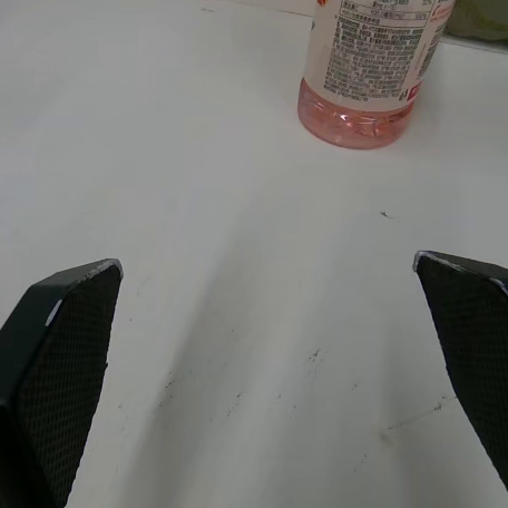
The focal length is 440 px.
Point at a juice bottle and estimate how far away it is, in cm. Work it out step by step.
Position in the image: (372, 56)
Edges: (308, 43), (428, 64)
Size in pixels = √((428 - 308)² + (64 - 43)²) = 122 px
Actual size ≈ 5.9 cm
Depth = focal length × actual size / size in pixels = 440 × 5.9 / 122 = 21.3 cm
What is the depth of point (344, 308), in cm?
16.7
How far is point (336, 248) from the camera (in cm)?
18.6
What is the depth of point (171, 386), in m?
0.148
